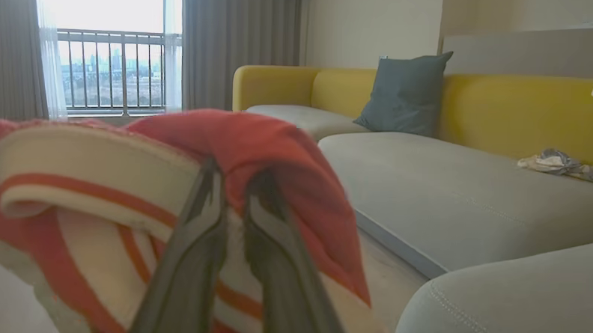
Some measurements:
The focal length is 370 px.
Is the spot at pixel [319, 4] more remote from the camera than the clothing at pixel [257, 148]? Answer yes or no. Answer: Yes
the depth at the blue-grey pillow at pixel [401, 92], in feet? Tell me briefly. Answer: The camera is 6.2 feet from the blue-grey pillow at pixel [401, 92].
Which has more distance from the camera: the spot at pixel [436, 271] or the spot at pixel [437, 0]? Tell me briefly. Answer: The spot at pixel [437, 0] sits farther back.
